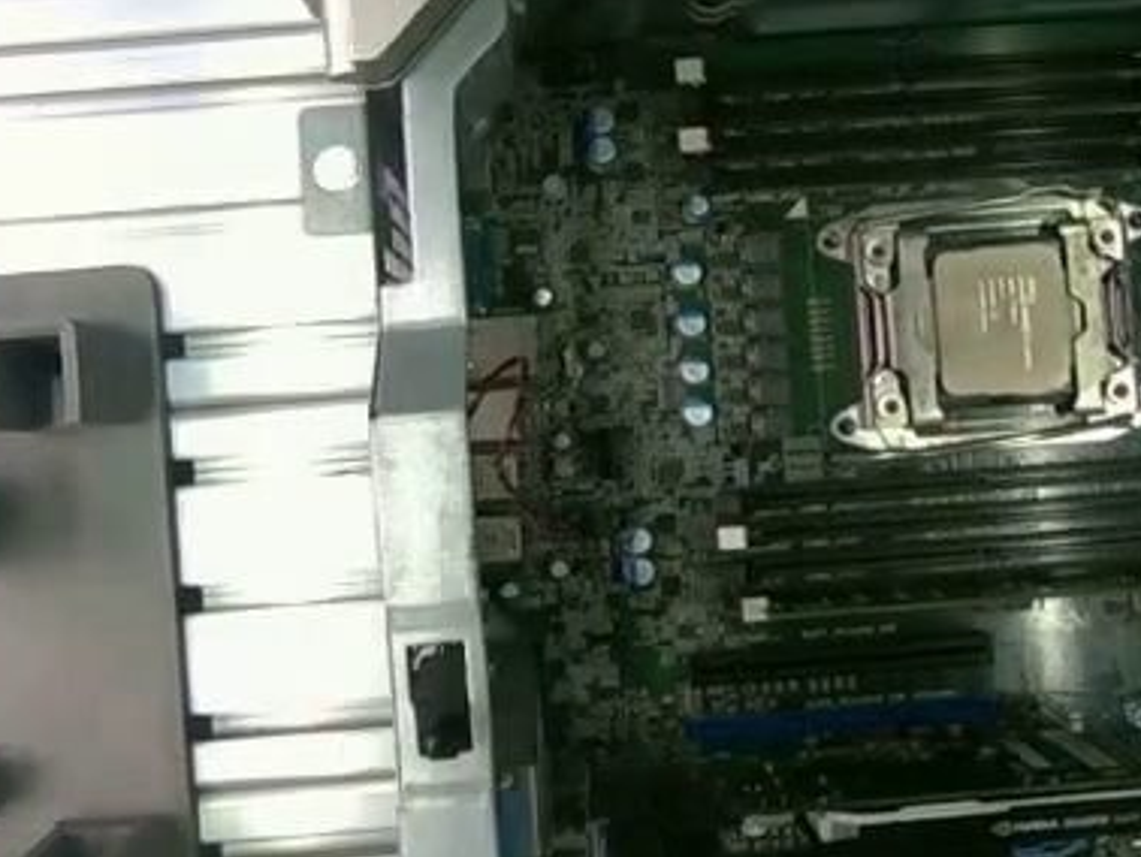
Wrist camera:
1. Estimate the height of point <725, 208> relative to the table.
Approximately 1.6 cm.
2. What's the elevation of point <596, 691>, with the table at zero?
Approximately 1.6 cm.
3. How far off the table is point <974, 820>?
Approximately 8.4 cm.
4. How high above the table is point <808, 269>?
Approximately 1.6 cm.
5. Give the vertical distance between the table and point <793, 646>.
Approximately 1.7 cm.
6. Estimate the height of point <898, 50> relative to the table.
Approximately 1.6 cm.
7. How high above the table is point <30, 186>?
Approximately 0.0 cm.
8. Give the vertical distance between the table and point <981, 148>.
Approximately 1.6 cm.
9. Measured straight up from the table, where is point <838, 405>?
Approximately 1.6 cm.
